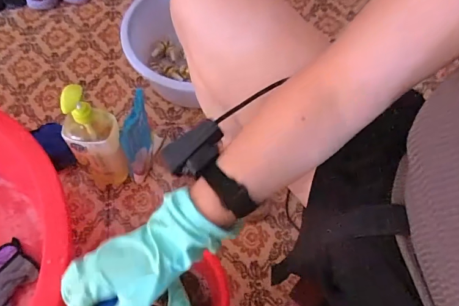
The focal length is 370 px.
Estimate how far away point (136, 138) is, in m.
0.791
